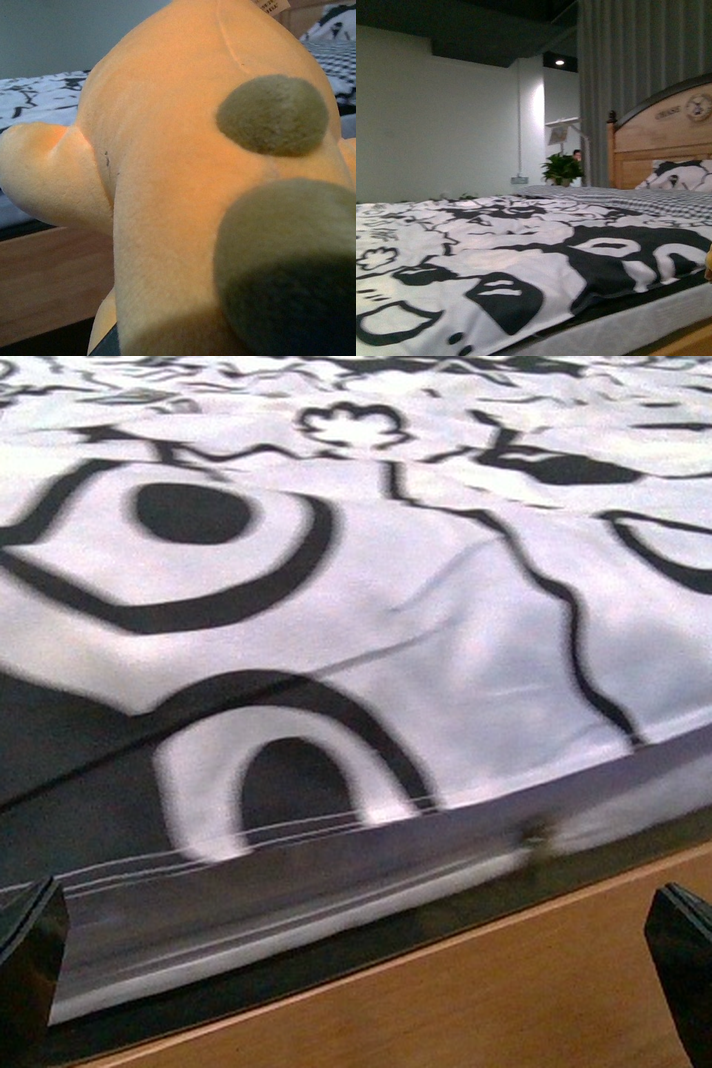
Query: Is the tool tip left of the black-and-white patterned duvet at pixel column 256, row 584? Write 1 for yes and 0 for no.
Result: 0
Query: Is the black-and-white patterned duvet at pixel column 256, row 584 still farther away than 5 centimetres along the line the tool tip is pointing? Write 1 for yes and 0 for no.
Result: 1
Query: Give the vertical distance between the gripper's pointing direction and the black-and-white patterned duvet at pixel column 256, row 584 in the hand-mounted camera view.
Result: 1.7 centimetres up
